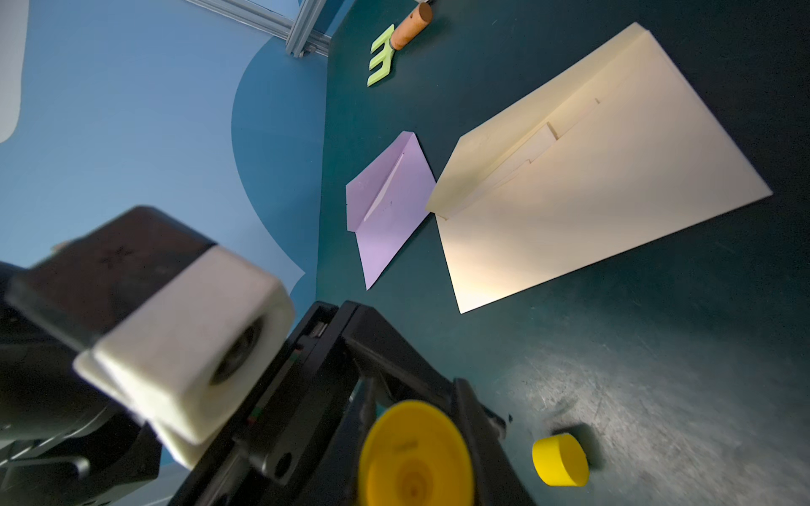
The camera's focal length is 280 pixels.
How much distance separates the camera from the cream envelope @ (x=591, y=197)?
I'd estimate 198 millimetres.

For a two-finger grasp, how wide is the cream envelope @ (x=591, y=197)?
Somewhere near 125 millimetres.

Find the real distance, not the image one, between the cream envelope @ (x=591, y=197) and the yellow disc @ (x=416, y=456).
It's about 195 millimetres.

